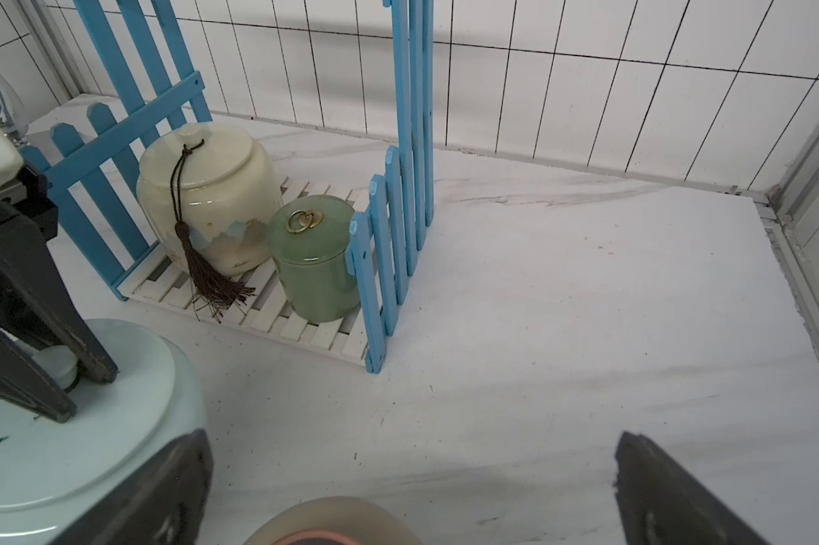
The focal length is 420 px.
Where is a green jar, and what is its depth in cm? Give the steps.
Pixel: (313, 259)
Endpoints: (308, 196), (318, 323)
Size in the image = √((318 - 308)² + (323 - 196)²) = 127 px
Actual size ≈ 11.2 cm
Depth = focal length × actual size / size in the image = 420 × 11.2 / 127 = 37.0 cm
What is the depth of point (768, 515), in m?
0.301
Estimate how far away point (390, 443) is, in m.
0.340
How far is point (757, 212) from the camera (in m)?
0.537
